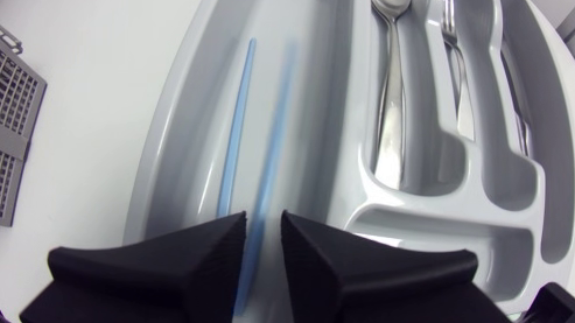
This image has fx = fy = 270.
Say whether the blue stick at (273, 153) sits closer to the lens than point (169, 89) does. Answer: nope
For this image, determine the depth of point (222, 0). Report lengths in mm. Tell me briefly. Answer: The z-distance from the camera to point (222, 0) is 127 mm.
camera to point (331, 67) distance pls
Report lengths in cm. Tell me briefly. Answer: Point (331, 67) lies at roughly 16.7 cm from the camera.
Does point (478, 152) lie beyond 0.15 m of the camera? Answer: nope
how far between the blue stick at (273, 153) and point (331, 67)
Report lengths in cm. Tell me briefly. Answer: Straight-line distance, the blue stick at (273, 153) to point (331, 67): 7.0 cm.
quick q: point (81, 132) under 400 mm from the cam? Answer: yep
